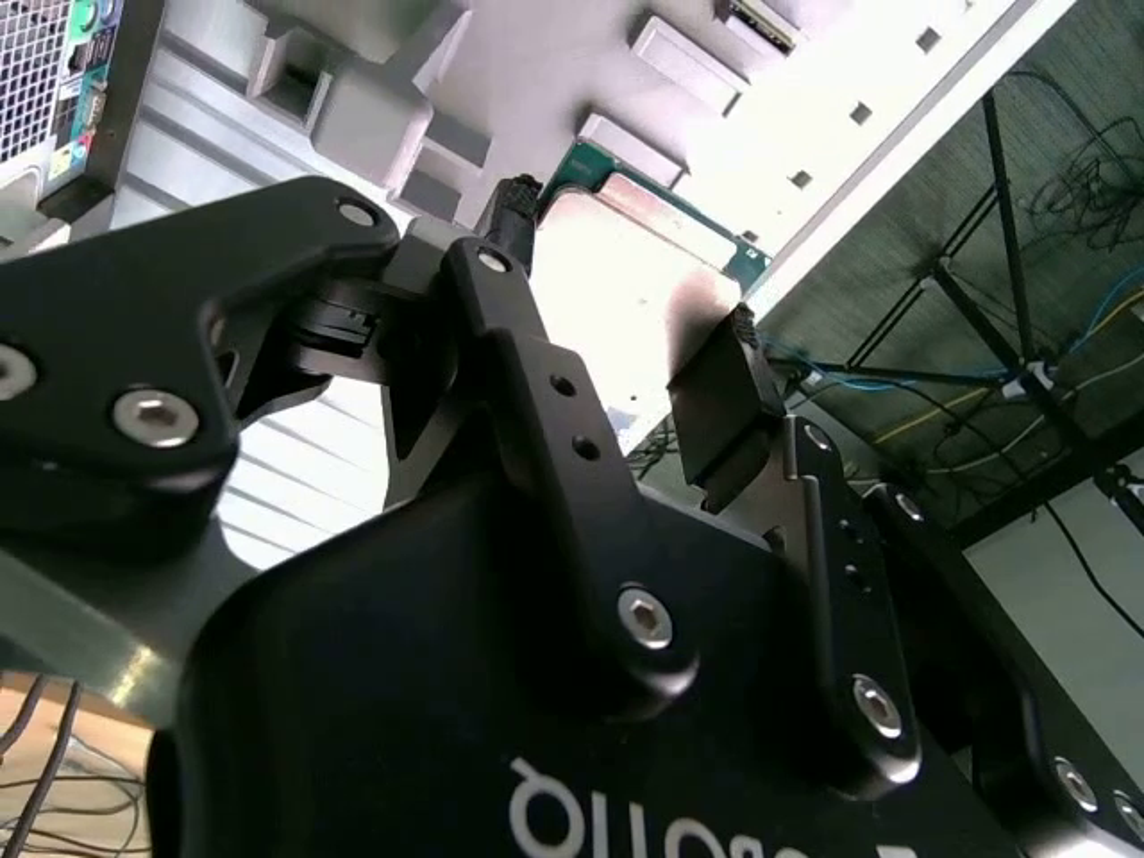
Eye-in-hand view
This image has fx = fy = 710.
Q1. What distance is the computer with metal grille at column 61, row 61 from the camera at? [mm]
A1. 282

